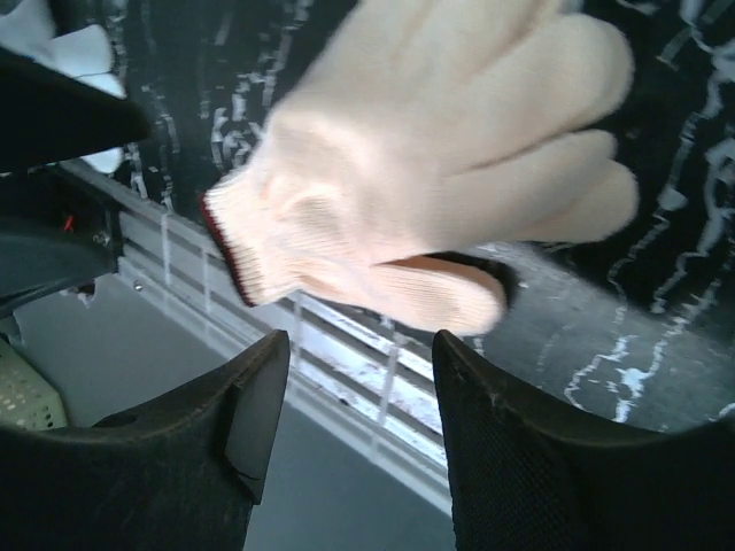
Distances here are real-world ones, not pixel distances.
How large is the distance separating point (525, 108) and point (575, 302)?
77 millimetres

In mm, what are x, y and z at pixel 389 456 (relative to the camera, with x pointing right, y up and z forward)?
(13, -105, 268)

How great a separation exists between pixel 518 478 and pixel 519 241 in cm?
12.8

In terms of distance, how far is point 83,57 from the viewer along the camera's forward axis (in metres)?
0.320

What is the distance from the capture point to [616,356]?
0.174 meters

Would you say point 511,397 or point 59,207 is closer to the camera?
point 511,397

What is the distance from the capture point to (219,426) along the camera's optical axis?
0.266 feet

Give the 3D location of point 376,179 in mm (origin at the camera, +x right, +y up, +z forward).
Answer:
(3, 43, 193)

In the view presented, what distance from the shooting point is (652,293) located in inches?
6.25

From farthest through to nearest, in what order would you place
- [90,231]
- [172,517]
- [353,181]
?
1. [90,231]
2. [353,181]
3. [172,517]

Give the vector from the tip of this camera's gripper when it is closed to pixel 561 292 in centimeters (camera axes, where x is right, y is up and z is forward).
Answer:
(7.9, 1.5, 2.9)

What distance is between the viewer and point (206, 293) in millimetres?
335

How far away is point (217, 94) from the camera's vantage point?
0.259 m

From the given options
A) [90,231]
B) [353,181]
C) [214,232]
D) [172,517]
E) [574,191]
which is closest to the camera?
[172,517]

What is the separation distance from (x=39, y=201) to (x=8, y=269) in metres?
0.334

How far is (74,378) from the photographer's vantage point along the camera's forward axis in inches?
23.17

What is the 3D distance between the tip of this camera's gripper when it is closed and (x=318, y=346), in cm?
13.4

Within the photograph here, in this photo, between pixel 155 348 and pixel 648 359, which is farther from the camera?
pixel 155 348

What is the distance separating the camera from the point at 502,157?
0.162m

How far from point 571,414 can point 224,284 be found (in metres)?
0.276

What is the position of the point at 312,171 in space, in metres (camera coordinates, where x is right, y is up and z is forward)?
(-0.026, 0.051, 0.209)

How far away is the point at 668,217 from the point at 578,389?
78 millimetres

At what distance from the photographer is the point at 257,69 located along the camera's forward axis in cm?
23.4

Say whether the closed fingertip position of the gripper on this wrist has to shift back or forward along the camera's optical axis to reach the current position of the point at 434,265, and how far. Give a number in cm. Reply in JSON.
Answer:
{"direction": "forward", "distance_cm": 4.4}

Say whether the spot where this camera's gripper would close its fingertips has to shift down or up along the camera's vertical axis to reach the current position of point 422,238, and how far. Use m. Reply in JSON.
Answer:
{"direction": "up", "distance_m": 0.037}

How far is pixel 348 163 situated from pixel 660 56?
0.118 m

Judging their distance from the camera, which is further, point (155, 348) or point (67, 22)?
point (155, 348)
